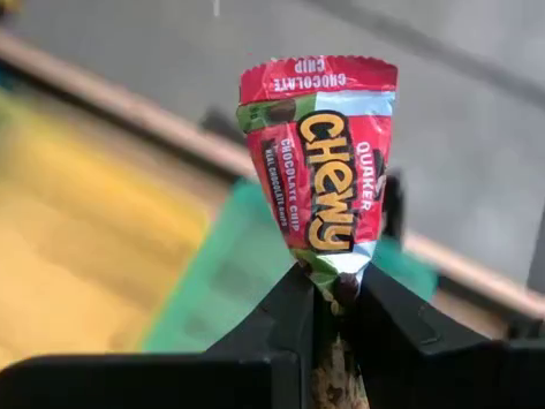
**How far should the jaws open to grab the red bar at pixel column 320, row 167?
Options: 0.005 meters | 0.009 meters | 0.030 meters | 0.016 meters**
0.030 meters

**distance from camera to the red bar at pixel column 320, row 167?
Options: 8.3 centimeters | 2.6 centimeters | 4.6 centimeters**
8.3 centimeters

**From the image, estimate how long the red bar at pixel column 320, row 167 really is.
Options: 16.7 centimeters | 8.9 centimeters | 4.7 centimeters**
4.7 centimeters

